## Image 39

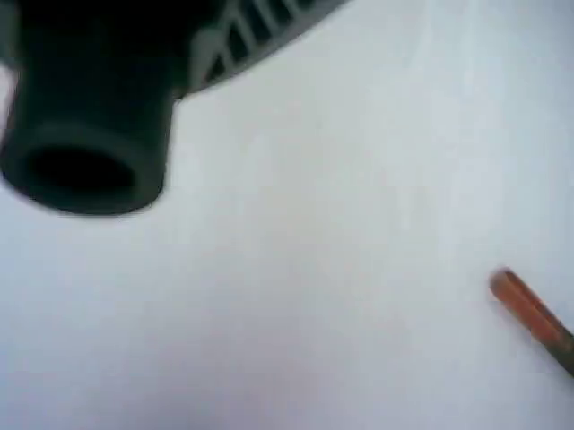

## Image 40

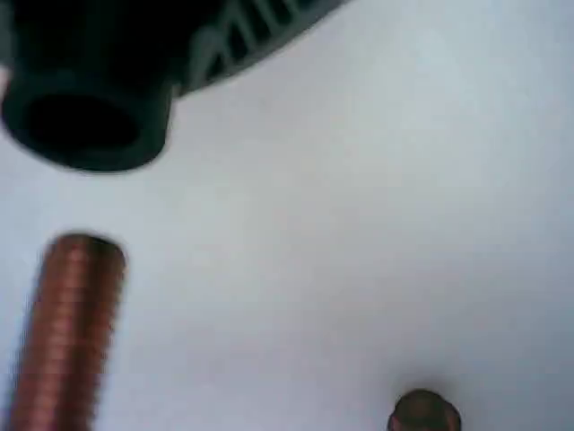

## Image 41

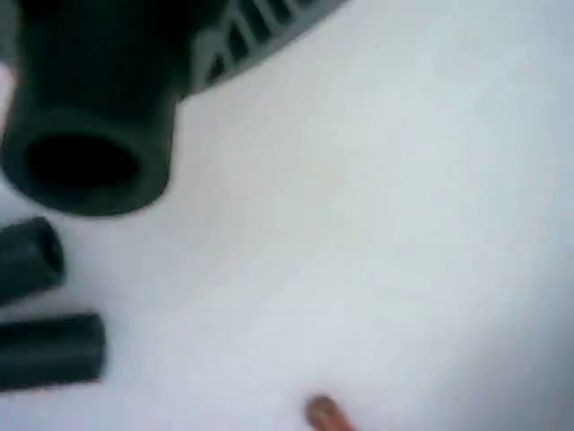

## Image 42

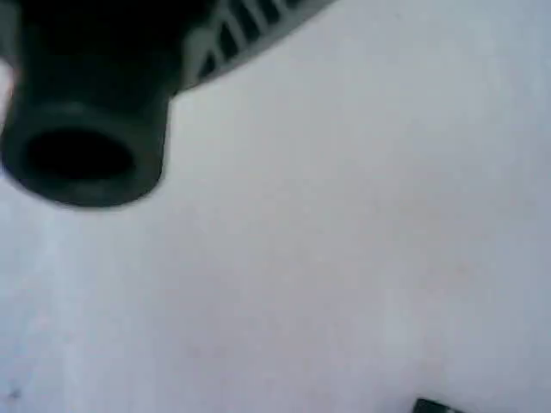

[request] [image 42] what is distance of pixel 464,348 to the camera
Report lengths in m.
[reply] 0.210
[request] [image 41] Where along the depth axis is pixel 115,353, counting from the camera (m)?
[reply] 0.206
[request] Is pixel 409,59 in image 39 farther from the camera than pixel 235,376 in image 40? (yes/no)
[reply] Yes
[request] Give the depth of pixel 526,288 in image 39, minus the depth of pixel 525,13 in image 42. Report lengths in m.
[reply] 0.054
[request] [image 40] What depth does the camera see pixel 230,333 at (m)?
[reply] 0.194
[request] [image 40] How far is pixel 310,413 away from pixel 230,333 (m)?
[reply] 0.051
